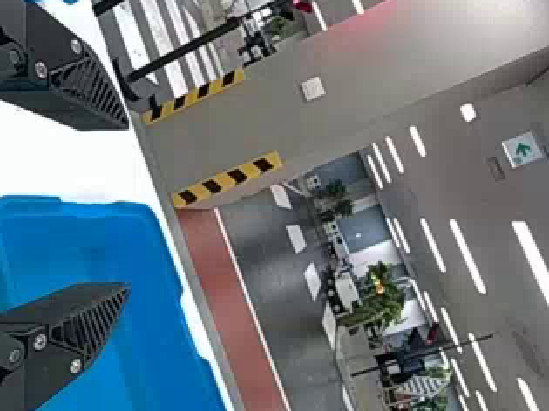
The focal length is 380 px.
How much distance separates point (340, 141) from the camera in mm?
2531

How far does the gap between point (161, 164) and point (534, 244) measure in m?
3.735

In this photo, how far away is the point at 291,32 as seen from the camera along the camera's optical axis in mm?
8532

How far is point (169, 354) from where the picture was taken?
453mm

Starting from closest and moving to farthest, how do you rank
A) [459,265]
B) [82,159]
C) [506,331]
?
[82,159] < [506,331] < [459,265]

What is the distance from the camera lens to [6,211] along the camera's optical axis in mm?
271

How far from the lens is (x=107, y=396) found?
0.416 metres

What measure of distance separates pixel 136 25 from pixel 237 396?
316.0 cm

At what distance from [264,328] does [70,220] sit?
3482 mm

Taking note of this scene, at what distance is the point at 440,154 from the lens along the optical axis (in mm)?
5633

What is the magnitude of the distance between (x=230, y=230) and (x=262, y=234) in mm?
1391

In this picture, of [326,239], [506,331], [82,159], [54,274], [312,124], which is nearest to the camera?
[54,274]

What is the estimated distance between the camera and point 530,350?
5.327m

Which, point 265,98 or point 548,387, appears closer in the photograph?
point 265,98

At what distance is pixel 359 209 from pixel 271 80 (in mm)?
9312

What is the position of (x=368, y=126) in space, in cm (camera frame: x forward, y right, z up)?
(244.5, 59.8, 50.8)

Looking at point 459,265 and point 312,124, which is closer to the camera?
point 312,124

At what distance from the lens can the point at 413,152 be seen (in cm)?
694.9

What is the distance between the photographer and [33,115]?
0.436 metres

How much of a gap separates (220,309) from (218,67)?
15.197 feet

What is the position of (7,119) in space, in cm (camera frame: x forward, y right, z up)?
(39.2, -28.8, 9.3)

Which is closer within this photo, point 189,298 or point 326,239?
point 189,298

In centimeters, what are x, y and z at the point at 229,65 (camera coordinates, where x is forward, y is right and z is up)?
(703.3, -85.5, 263.2)
